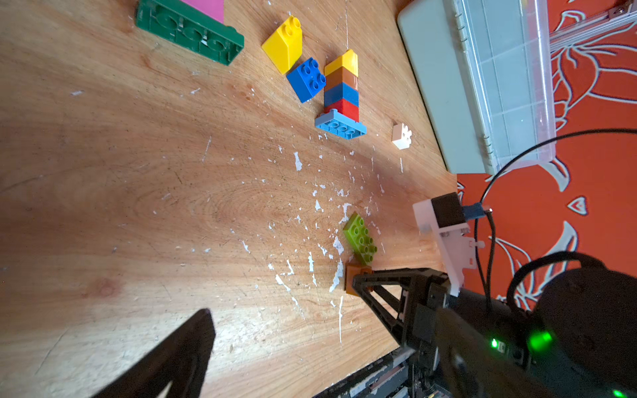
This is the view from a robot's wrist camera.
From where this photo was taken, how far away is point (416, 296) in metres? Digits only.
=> 0.221
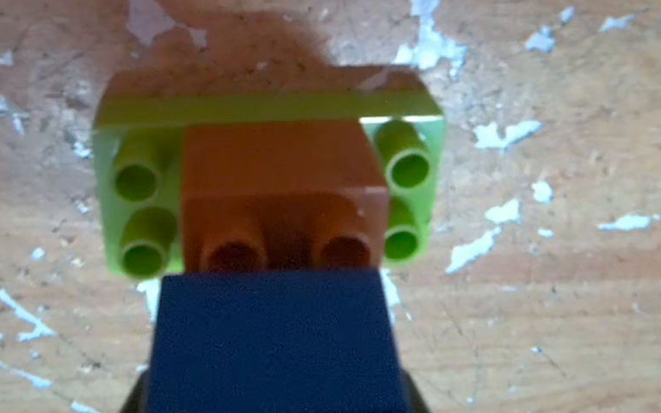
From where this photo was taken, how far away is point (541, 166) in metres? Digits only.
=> 0.131
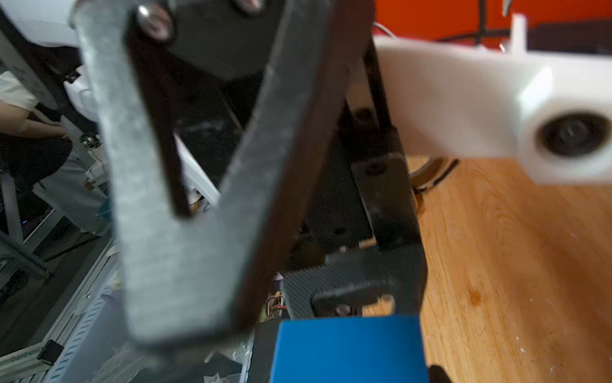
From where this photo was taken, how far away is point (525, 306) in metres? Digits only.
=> 0.292
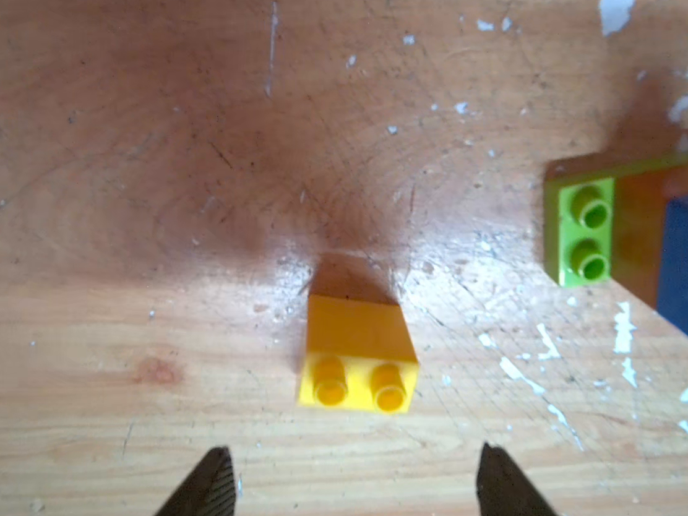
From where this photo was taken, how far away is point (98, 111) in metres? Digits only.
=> 0.111
